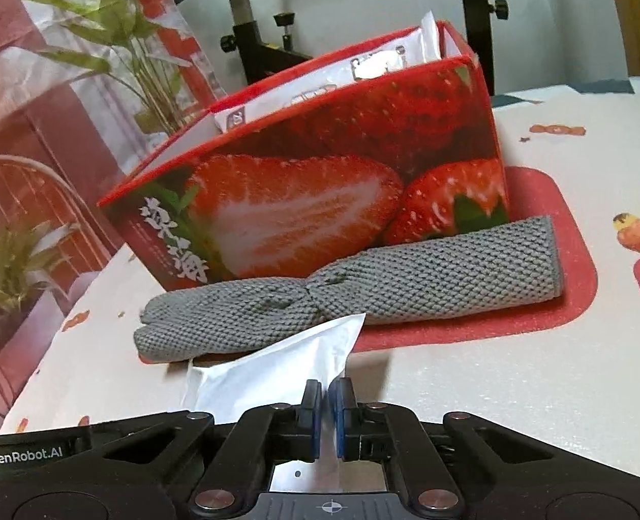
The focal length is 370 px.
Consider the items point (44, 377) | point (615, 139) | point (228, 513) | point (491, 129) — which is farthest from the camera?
point (44, 377)

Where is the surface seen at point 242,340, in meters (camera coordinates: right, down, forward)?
(-0.050, 0.051, 0.236)

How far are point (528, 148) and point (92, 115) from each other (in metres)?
0.676

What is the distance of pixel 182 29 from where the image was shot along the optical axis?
0.761 m

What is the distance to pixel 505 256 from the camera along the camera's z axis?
0.589 feet

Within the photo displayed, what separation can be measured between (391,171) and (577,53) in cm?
97.2

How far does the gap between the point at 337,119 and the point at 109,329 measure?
0.356 m

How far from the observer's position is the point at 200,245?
290mm

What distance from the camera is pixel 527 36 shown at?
88.0 cm

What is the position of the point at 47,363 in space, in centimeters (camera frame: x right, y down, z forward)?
(-37.8, 13.1, 41.0)

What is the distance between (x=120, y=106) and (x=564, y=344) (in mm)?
767

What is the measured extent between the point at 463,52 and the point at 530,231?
0.364 ft

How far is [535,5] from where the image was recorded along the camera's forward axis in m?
0.803

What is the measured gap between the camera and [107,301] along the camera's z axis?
458mm

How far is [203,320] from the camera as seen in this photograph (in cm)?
24.9

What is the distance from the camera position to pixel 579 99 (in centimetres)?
35.4

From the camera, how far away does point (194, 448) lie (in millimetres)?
71

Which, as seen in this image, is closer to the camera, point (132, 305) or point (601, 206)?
point (601, 206)

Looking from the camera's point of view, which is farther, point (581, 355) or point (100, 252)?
point (100, 252)

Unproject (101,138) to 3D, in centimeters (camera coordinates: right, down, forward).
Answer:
(-39.4, -23.1, 58.4)

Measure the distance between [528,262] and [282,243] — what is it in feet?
0.535

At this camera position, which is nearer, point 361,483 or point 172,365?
point 361,483

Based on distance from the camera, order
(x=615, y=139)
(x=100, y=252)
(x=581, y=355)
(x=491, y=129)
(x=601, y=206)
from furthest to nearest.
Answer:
(x=100, y=252), (x=615, y=139), (x=601, y=206), (x=491, y=129), (x=581, y=355)
